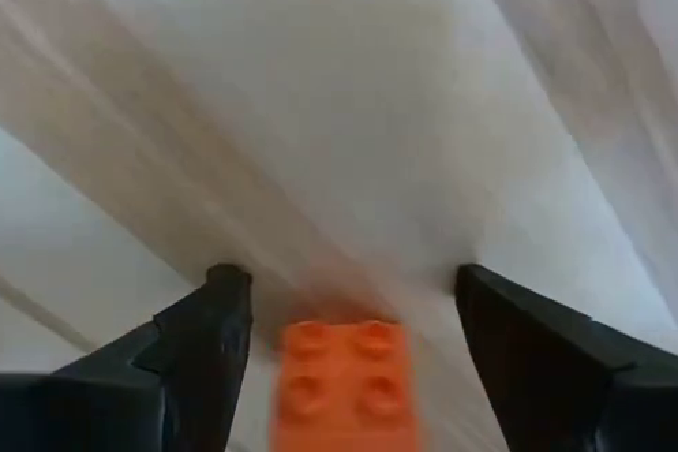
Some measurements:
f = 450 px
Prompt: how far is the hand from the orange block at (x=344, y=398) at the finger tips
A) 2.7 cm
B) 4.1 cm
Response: A

